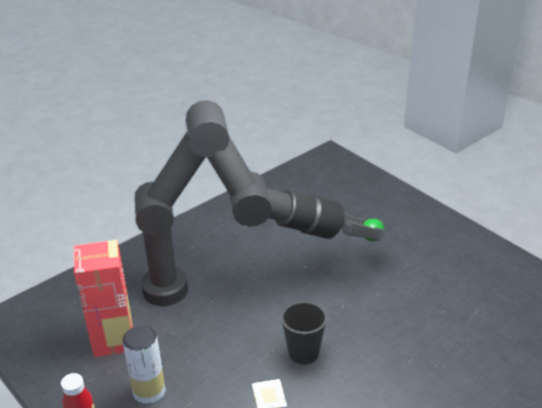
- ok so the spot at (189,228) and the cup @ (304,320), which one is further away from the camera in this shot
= spot at (189,228)
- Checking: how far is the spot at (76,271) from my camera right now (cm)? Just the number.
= 125
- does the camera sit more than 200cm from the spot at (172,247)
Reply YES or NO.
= NO
